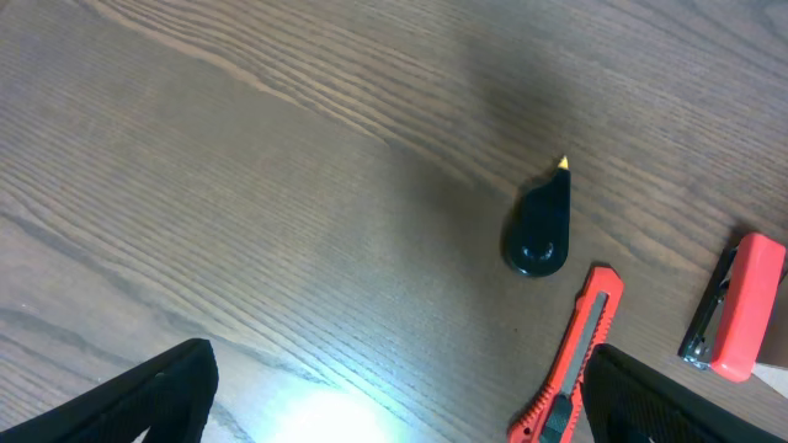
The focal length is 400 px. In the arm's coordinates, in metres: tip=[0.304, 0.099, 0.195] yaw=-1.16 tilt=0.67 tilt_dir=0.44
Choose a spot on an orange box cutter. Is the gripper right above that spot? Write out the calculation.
Orange box cutter: pixel (546, 425)
Where the gripper would land: (399, 327)
Gap right in the picture ≈ 0.102 m
Gap up in the picture ≈ -0.063 m
Picture right, in the arm's axes = (cos(yaw), sin(yaw)) = (cos(-1.16), sin(-1.16)) = (0.399, -0.917)
Picture up, in the arm's axes = (-sin(yaw), cos(yaw)) = (0.917, 0.399)
Move = gap right · picture right + gap up · picture up = 0.102 · (0.399, -0.917) + (-0.063) · (0.917, 0.399) = (-0.017, -0.119) m
Target = tip + move = (0.304, 0.099) + (-0.017, -0.119) = (0.287, -0.020) m
Distance to move = √((-0.017)² + (-0.119)²) = 0.120 m
Lined up (within 0.02 m)? 0.120 ≥ 0.02, so no
